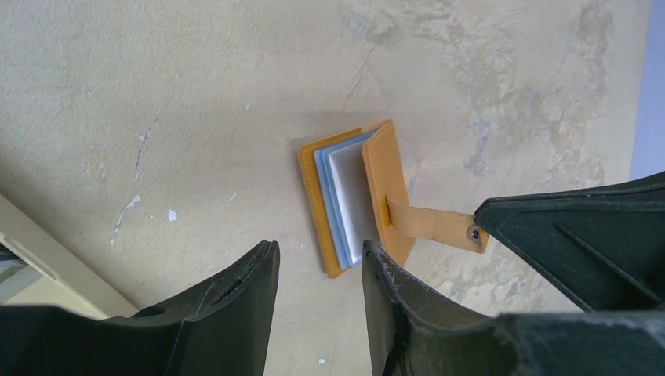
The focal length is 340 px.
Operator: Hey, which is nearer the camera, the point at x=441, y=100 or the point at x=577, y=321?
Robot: The point at x=577, y=321
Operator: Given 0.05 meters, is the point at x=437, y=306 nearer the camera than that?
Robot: Nope
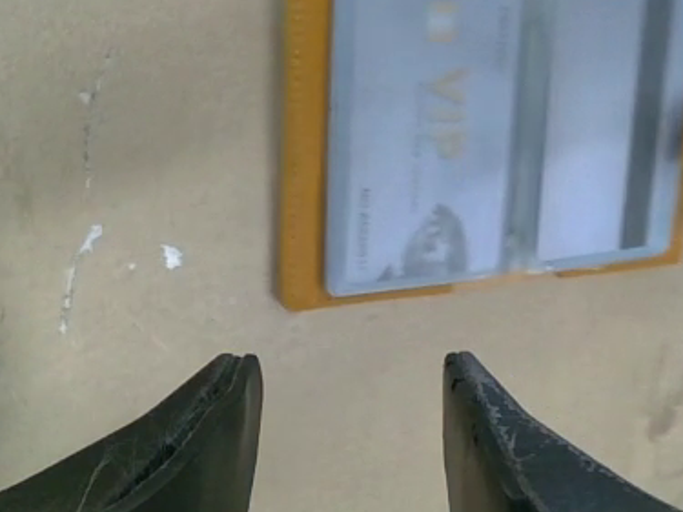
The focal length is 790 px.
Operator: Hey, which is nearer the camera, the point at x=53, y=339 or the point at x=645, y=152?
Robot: The point at x=53, y=339
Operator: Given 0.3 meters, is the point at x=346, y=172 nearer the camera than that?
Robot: Yep
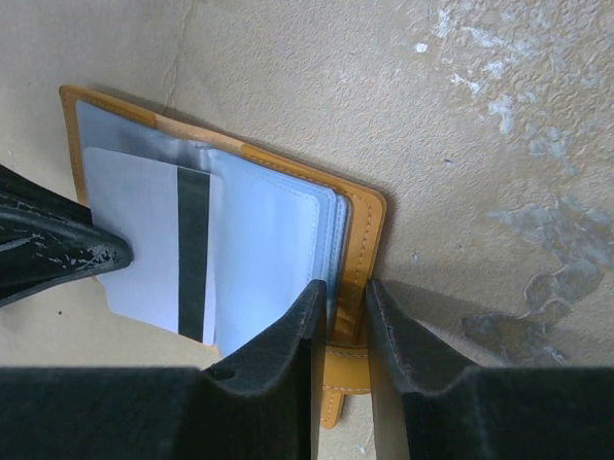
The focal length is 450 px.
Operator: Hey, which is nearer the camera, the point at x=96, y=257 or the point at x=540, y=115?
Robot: The point at x=540, y=115
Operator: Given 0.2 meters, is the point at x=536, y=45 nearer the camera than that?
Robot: Yep
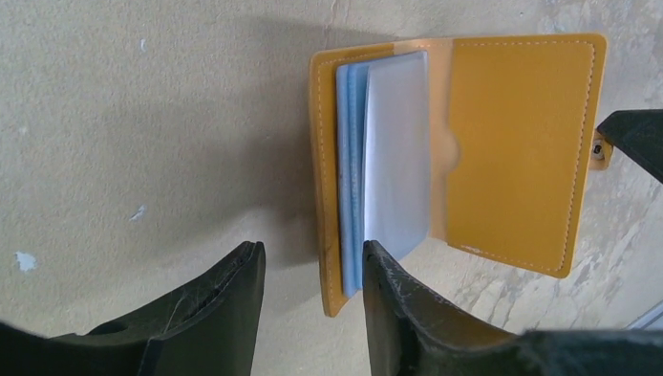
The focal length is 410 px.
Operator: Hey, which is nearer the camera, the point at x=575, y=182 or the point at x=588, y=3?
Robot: The point at x=575, y=182
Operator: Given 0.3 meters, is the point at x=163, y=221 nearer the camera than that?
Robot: Yep
